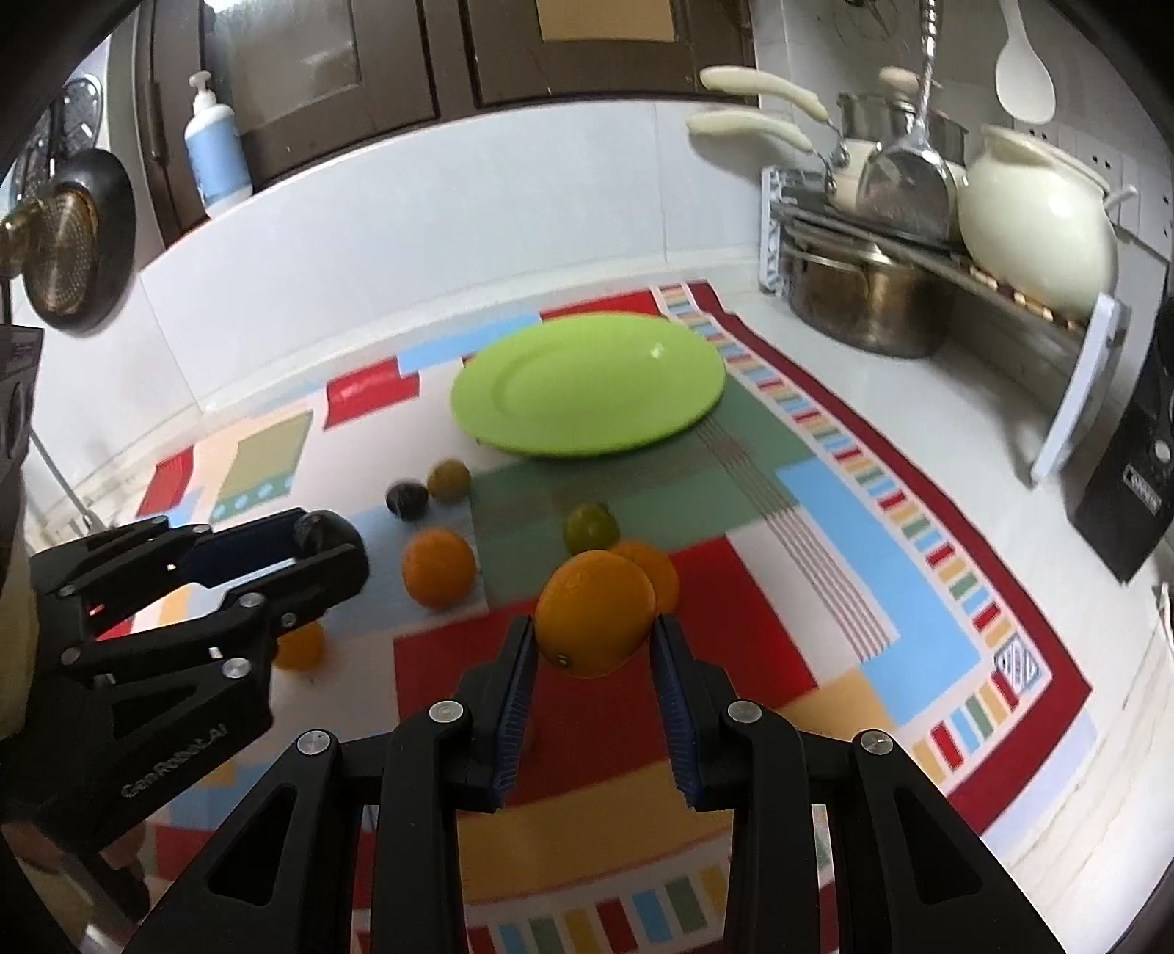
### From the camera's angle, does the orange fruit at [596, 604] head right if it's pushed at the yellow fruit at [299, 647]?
no

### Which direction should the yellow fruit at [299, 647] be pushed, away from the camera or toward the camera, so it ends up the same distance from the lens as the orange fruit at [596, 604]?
toward the camera

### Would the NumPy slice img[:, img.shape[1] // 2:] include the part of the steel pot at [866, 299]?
yes

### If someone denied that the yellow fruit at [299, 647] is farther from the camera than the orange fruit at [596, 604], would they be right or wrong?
wrong

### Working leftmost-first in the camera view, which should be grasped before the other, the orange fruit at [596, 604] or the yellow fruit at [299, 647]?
the yellow fruit

